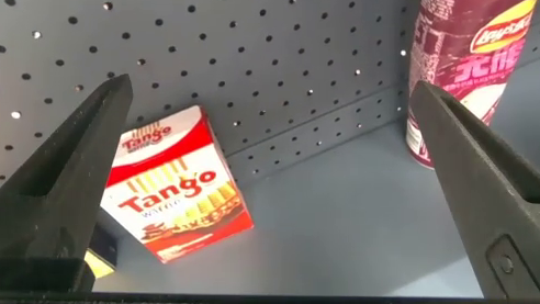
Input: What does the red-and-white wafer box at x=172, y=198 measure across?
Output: About 10.1 centimeters.
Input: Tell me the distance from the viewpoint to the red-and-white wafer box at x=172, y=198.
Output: About 29.5 centimeters.
